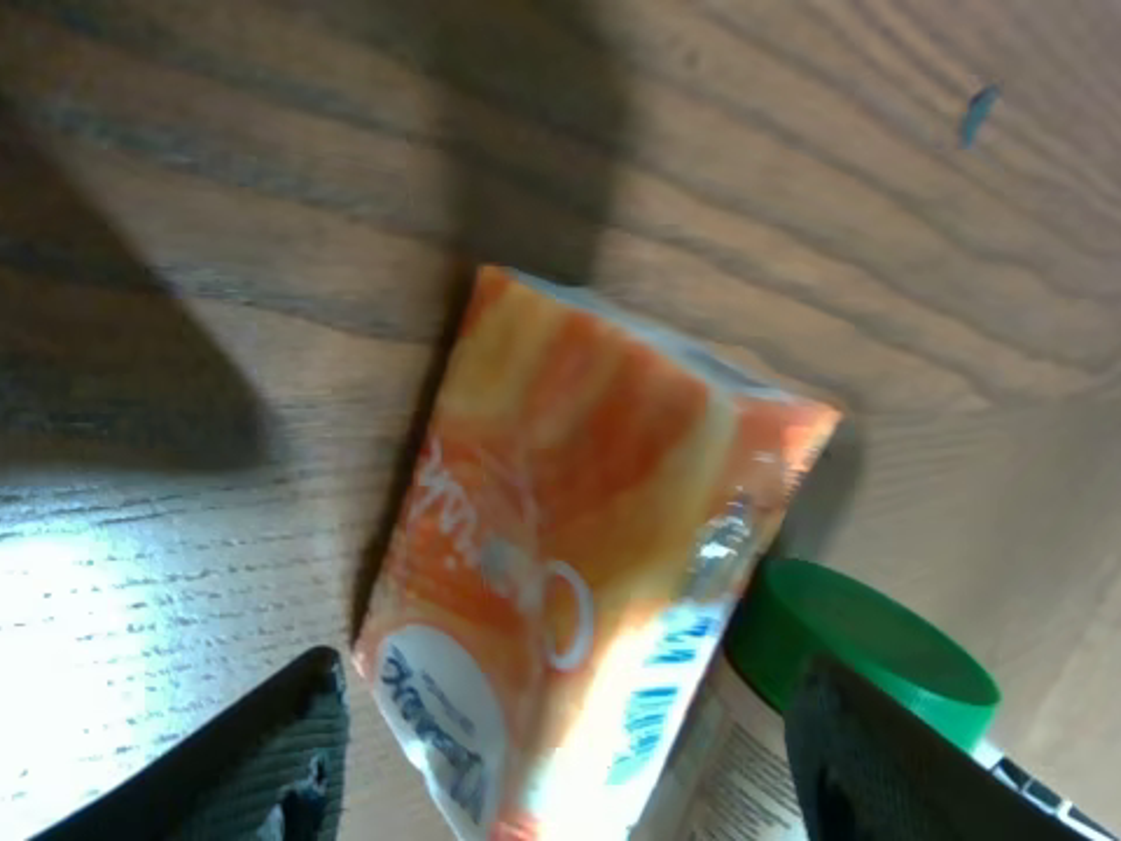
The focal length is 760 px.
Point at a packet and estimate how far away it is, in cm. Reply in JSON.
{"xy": [615, 459], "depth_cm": 8.8}
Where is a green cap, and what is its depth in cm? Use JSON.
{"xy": [806, 615], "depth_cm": 18.8}
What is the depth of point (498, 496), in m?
0.102
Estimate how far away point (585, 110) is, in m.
0.114
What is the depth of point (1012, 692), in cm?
67.0
